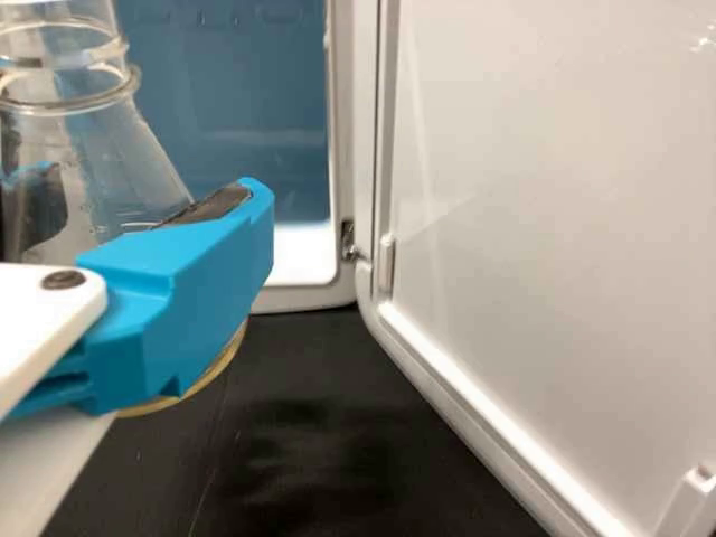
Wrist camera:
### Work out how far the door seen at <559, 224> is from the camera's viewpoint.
Its depth is about 6.8 in.

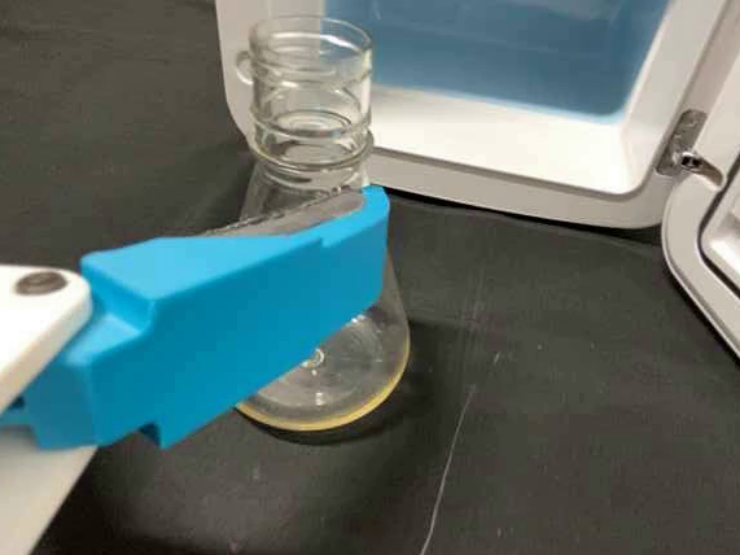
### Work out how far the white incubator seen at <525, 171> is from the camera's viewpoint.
Its depth is about 12.1 in.

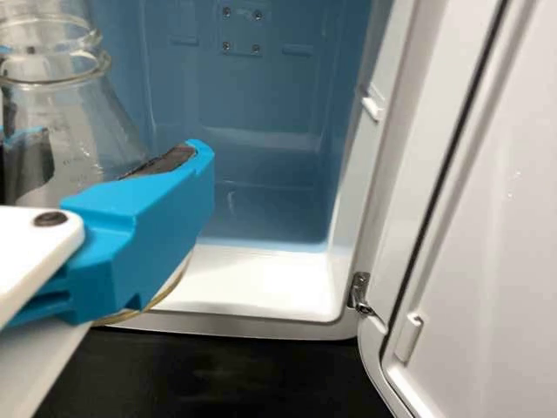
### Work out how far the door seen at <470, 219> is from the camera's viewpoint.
Its depth is about 7.1 in.

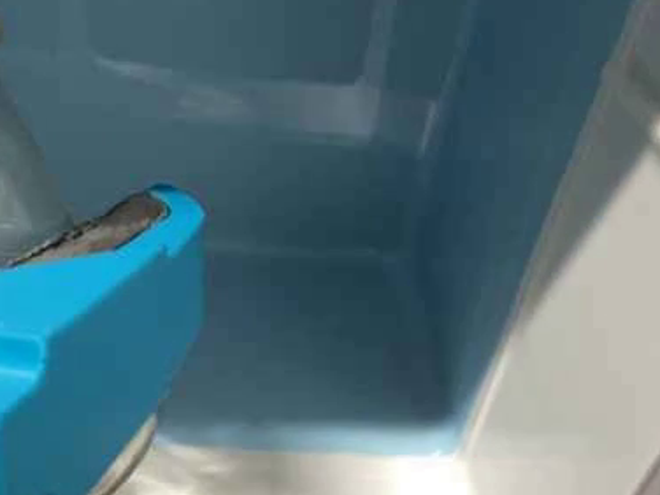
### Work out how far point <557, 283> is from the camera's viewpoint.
Its depth is about 8.8 in.

